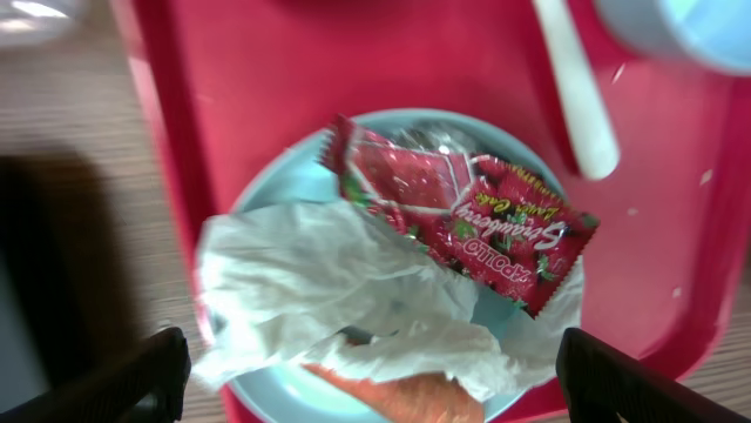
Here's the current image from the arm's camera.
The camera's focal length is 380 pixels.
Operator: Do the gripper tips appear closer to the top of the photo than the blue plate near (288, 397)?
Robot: yes
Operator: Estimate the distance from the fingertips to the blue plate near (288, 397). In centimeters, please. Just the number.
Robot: 13
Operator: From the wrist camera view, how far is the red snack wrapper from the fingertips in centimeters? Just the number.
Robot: 10
